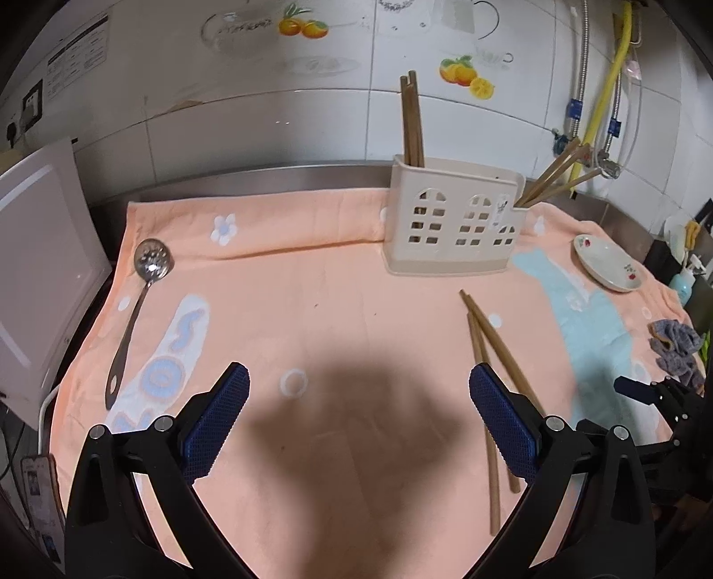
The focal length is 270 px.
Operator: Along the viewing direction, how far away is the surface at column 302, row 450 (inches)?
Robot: 7.0
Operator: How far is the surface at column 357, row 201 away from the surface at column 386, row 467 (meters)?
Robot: 0.318
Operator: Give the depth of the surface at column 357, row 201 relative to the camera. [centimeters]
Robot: 36.4
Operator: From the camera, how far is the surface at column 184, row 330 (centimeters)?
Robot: 25.7
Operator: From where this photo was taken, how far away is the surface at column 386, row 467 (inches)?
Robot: 6.7
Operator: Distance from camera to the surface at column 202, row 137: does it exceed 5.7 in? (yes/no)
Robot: Yes.
